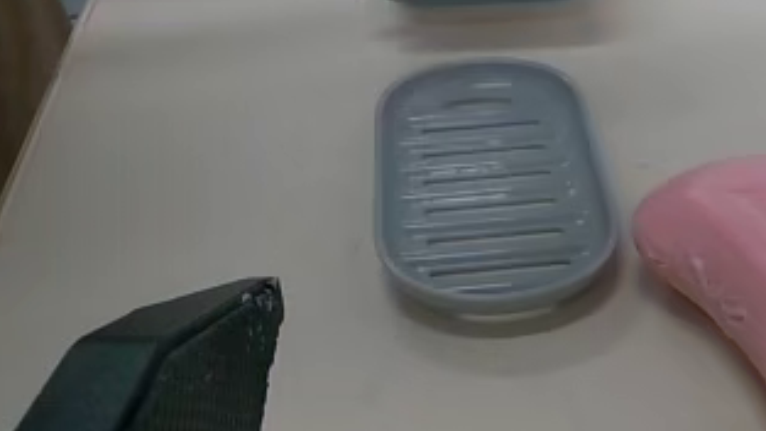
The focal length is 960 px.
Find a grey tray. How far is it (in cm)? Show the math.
Pixel: (493, 189)
Endpoints: (378, 187), (608, 187)
Size in pixels = 608 - 378 = 230 px
Real size ≈ 5.3 cm
Depth = focal length · real size / size in pixels = 960 · 5.3 / 230 = 22.1 cm
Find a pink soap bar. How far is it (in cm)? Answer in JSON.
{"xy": [752, 236], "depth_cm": 18.1}
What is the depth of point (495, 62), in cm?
27.0
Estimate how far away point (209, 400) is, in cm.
8.0
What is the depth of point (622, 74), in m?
0.27
